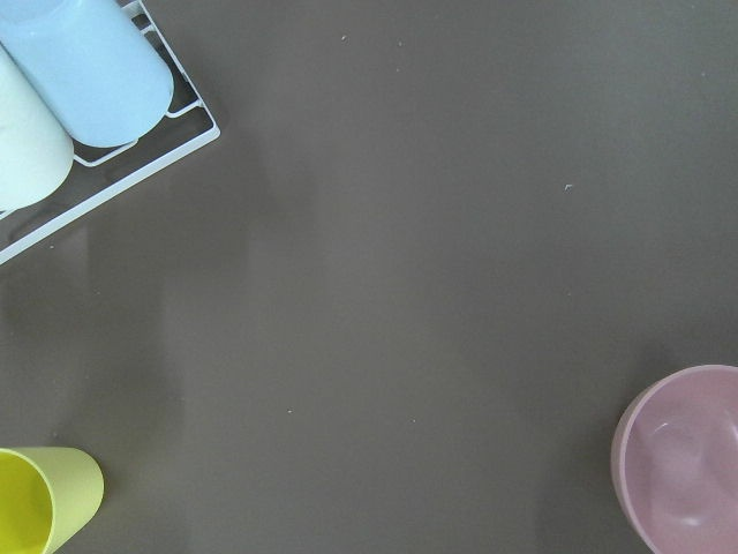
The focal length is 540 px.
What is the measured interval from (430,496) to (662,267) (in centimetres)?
24.5

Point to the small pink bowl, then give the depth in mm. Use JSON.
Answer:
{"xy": [688, 463], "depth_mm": 384}

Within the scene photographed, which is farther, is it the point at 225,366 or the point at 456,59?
the point at 456,59

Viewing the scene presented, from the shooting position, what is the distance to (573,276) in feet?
1.335

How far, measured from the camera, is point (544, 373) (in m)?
0.395

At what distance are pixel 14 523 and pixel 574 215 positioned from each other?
0.448m

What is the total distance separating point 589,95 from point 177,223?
34.2 centimetres

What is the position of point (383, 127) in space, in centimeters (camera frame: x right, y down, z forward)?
(1.1, -12.1, 42.5)

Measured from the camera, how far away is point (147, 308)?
0.397 meters

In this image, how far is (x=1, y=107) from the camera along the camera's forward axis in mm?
276

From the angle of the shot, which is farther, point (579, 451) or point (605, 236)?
point (605, 236)

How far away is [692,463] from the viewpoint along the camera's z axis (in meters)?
0.384

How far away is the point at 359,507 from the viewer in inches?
14.83

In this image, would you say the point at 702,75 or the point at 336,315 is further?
the point at 702,75

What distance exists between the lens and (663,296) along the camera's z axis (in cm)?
40.6

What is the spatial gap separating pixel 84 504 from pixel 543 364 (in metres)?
0.325

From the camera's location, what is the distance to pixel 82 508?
339mm

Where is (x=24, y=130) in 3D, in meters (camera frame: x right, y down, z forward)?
(-0.189, -0.082, 0.293)
